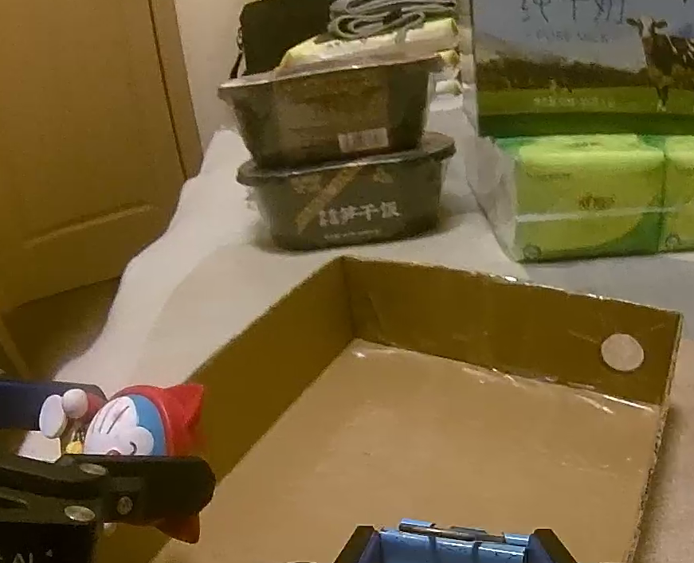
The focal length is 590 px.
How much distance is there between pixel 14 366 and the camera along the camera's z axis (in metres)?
1.158

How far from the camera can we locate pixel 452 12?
43.01 inches

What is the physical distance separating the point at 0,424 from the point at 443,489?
0.202 m

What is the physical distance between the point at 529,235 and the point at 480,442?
8.66 inches

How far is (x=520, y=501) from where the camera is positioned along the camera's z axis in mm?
257

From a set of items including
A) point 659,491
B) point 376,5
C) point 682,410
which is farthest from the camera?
point 376,5

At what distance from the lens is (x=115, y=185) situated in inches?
68.57

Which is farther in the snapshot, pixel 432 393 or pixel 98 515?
pixel 432 393

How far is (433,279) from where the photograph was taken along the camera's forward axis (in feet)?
1.136

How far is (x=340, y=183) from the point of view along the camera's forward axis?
1.724ft

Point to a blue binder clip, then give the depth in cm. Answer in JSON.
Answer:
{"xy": [452, 561], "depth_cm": 11.7}

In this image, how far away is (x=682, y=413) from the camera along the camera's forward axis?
0.290m

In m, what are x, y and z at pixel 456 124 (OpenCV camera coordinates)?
(0.103, -0.159, 0.576)

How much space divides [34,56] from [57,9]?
156 millimetres

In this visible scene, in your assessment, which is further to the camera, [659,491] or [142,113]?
[142,113]

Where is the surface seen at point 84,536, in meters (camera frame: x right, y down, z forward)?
(-0.059, 0.051, 0.111)

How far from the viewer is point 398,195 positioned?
538 mm

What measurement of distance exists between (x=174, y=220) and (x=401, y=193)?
0.350m
